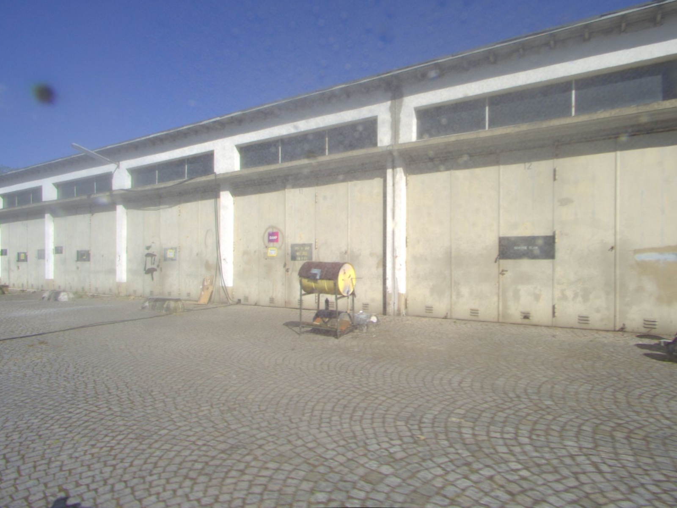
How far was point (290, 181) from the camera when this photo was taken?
12.1 meters

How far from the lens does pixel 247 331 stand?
8241 millimetres

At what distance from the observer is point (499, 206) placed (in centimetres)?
878

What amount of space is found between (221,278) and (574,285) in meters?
10.0

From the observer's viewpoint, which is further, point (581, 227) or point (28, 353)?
point (581, 227)

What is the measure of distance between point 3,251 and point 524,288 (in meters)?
26.7

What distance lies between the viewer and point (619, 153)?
298 inches

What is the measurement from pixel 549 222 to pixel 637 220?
1.49 metres

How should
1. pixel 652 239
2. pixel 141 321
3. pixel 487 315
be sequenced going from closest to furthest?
pixel 652 239 → pixel 487 315 → pixel 141 321

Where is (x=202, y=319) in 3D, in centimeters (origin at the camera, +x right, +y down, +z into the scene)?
(-324, 151, 1007)

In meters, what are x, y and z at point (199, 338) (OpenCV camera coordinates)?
(-2.53, 1.49, 7.67)

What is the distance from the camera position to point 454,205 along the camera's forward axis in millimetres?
9339

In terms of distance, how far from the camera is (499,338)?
23.9ft

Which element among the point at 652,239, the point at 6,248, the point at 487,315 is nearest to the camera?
the point at 652,239

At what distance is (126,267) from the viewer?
55.0ft

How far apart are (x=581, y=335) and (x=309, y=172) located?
25.3 feet

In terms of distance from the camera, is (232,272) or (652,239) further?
(232,272)

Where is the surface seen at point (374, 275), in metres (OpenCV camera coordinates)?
(0.92, 0.52, 10.47)

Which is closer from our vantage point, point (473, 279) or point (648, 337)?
point (648, 337)

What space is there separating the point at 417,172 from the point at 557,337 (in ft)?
15.3

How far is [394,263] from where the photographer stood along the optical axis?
9.98 m

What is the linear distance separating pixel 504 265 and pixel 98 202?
16.6 m

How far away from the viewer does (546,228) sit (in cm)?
826
